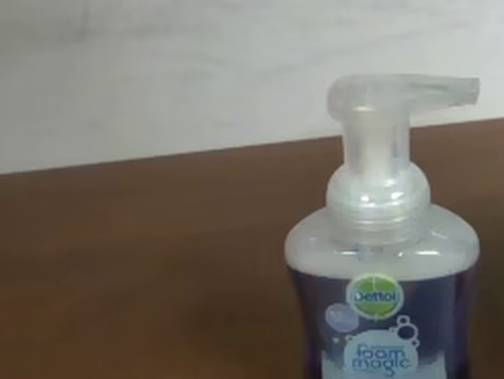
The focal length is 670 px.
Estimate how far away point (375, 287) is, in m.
0.268
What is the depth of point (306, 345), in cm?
30.9
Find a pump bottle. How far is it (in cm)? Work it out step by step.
Location: (384, 246)
Opposite edges: (285, 250), (478, 250)
Span in pixels = 478 - 285 = 193 px
True span ≈ 8.0 cm
Distance = focal length * true span / span in pixels = 670 * 8.0 / 193 = 27.8 cm
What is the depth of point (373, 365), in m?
0.293
